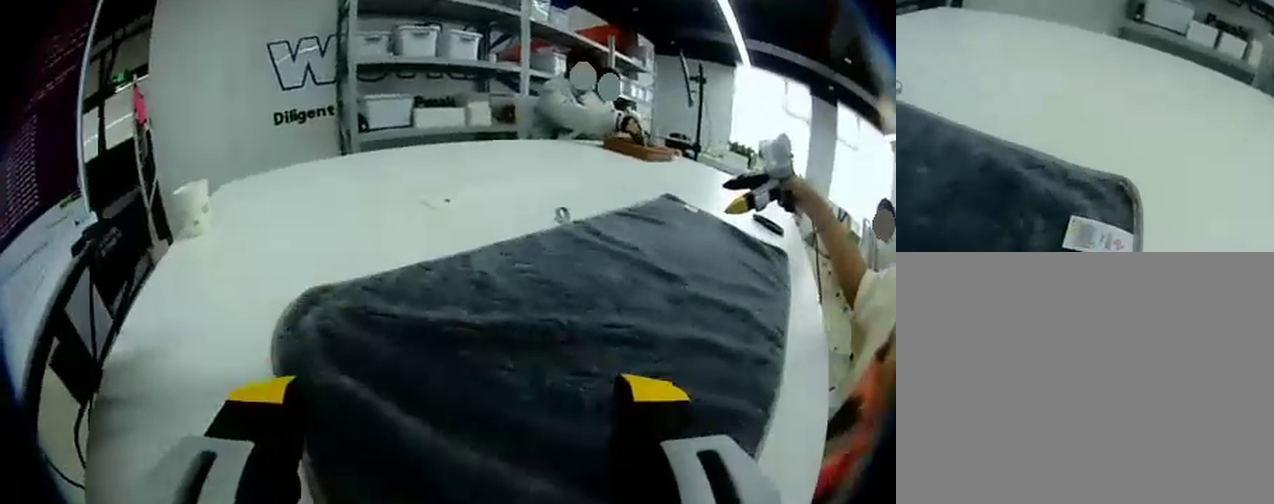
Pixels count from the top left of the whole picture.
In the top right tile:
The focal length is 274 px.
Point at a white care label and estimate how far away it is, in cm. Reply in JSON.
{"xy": [1098, 238], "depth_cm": 19.6}
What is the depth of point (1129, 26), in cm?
192.9
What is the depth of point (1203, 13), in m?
2.13
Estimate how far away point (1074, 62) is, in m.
0.56
